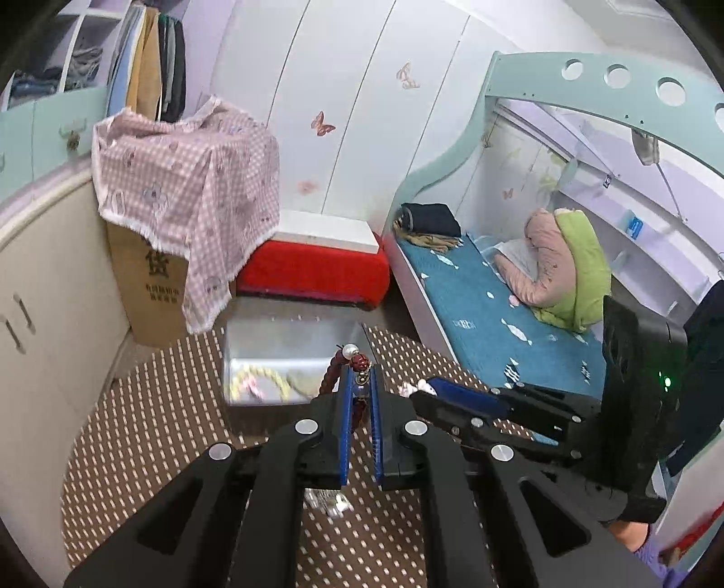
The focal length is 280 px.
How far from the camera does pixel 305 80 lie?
1025mm

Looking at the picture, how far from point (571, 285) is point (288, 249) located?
138.0cm

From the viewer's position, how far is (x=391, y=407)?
89 millimetres

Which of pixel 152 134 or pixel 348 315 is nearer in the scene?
pixel 152 134

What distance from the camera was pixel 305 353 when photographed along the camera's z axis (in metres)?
0.315

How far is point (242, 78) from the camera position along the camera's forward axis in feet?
3.079

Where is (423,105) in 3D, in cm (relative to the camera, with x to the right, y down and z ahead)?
(32.0, -104.9, 119.0)

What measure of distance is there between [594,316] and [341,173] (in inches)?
61.32

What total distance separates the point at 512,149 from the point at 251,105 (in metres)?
1.520

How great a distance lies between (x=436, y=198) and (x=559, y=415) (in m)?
1.614

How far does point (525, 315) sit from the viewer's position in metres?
1.204

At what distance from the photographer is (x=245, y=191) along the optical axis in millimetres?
853

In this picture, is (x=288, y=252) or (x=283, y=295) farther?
(x=283, y=295)

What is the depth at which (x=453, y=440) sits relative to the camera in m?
0.071

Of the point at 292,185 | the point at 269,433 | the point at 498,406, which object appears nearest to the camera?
the point at 498,406

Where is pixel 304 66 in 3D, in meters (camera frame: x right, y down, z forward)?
(-0.284, -1.151, 0.972)

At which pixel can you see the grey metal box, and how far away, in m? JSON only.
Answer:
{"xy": [254, 335], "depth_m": 0.273}

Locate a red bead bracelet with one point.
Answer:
(358, 367)

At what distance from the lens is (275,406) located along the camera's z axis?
0.677 ft
